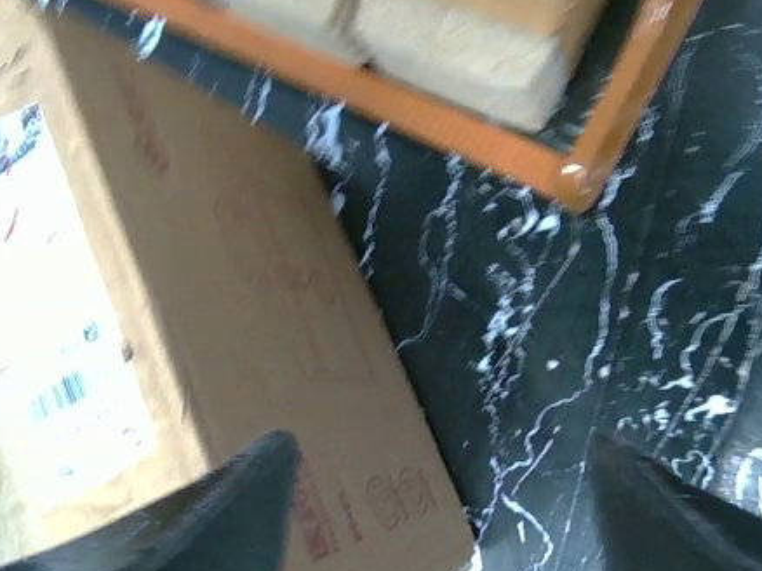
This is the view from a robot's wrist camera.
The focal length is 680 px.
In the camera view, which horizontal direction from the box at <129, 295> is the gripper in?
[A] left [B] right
[B] right

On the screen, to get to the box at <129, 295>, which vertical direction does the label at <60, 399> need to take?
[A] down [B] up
[B] up

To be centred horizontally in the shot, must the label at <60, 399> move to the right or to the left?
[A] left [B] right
[B] right

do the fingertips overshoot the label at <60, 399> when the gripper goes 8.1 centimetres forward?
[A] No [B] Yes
[B] Yes

